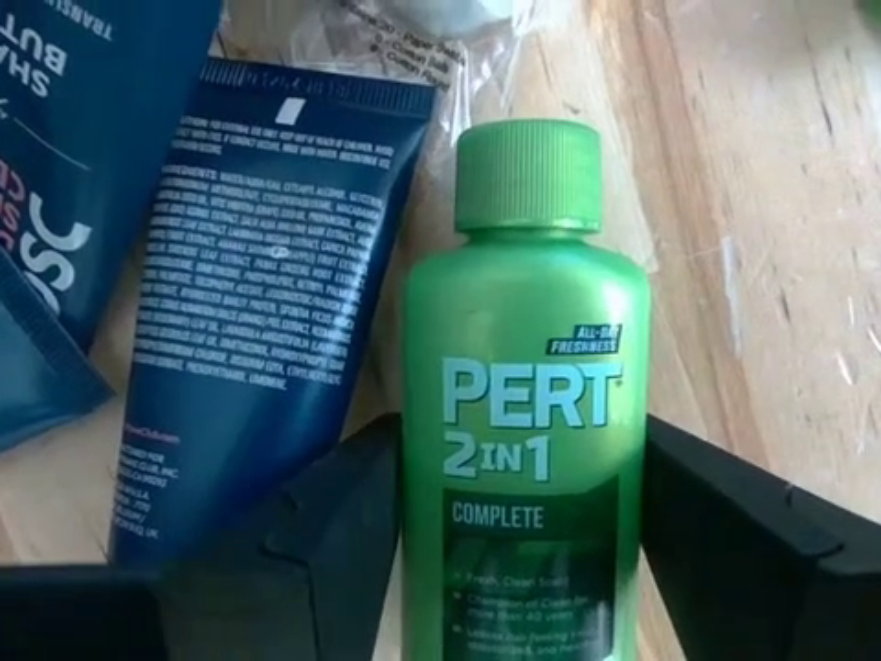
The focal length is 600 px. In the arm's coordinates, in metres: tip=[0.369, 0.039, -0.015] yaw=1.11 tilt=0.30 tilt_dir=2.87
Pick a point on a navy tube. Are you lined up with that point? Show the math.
Navy tube: pixel (263, 276)
Spot straight below the gripper: (524, 431)
Offset right in the image: about -0.038 m
Offset up in the image: about 0.028 m
Image right, in the arm's axes = (cos(yaw), sin(yaw)) = (cos(1.11), sin(1.11)) = (0.445, 0.896)
Image up, in the arm's axes = (-sin(yaw), cos(yaw)) = (-0.896, 0.445)
Move = offset right * image right + offset up * image up = -0.038 * (0.445, 0.896) + 0.028 * (-0.896, 0.445) = (-0.042, -0.022) m
Goal = tip + move = (0.369, 0.039) + (-0.042, -0.022) = (0.327, 0.017) m
Distance to move = sqrt((-0.042)^2 + (-0.022)^2) = 0.047 m
Lined up (within 0.02 m)? 0.047 >= 0.02, so no
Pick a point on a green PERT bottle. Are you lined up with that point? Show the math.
Green PERT bottle: pixel (524, 369)
Spot straight below the gripper: (524, 431)
Offset right in the image: about -0.001 m
Offset up in the image: about 0.015 m
Image right, in the arm's axes = (cos(yaw), sin(yaw)) = (cos(1.11), sin(1.11)) = (0.445, 0.896)
Image up, in the arm's axes = (-sin(yaw), cos(yaw)) = (-0.896, 0.445)
Move = offset right * image right + offset up * image up = -0.001 * (0.445, 0.896) + 0.015 * (-0.896, 0.445) = (-0.014, 0.006) m
Goal = tip + move = (0.369, 0.039) + (-0.014, 0.006) = (0.355, 0.045) m
Distance to move = sqrt((-0.014)^2 + 0.006^2) = 0.015 m
Lined up (within 0.02 m)? 0.015 < 0.02, so yes
